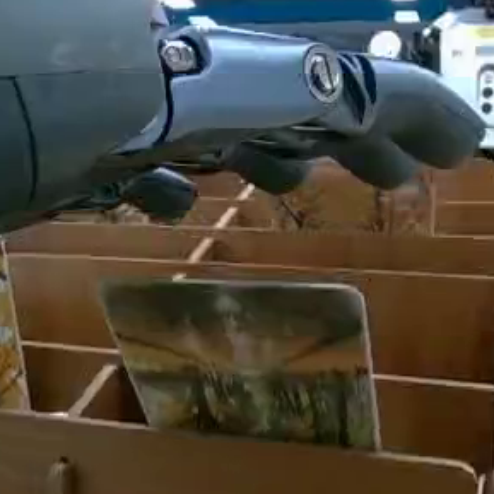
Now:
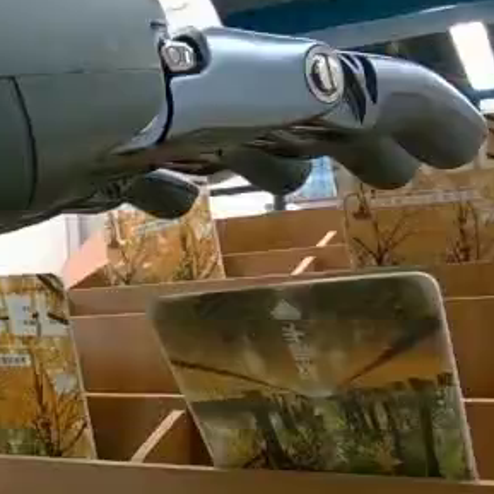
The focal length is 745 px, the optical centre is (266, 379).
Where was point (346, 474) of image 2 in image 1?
[269, 440]
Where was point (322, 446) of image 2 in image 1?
[249, 416]
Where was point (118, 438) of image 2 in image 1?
[47, 381]
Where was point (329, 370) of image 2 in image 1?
[260, 354]
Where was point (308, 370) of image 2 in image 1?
[242, 353]
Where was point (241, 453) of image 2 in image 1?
[175, 416]
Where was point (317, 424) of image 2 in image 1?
[246, 398]
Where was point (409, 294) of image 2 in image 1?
[339, 304]
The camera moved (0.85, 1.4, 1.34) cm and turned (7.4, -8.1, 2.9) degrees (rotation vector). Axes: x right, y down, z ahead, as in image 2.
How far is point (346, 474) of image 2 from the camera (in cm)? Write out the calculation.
In image 1: (269, 440)
Lens distortion: small
Corrected for the turn = (269, 440) rotated by (-7.4, 8.1, -2.9) degrees = (382, 537)
Disparity in y = 537 - 474 = 63 px
Pixels from centre = 537 - 379 = 158 px
Depth = (focal length * move down - pixels from centre * move ahead) / disparity = (745 * 1.4 - 158 * 1.34) / 63 = (1043 - 211.72) / 63 = 831.28 / 63 = 13.2 cm
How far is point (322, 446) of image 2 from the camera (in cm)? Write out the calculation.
In image 1: (249, 416)
Lens distortion: small
Corrected for the turn = (249, 416) rotated by (-7.4, 8.1, -2.9) degrees = (360, 512)
Disparity in y = 512 - 446 = 66 px
Pixels from centre = 512 - 379 = 133 px
Depth = (focal length * move down - pixels from centre * move ahead) / disparity = (745 * 1.4 - 133 * 1.34) / 66 = (1043 - 178.22) / 66 = 864.78 / 66 = 13.1 cm
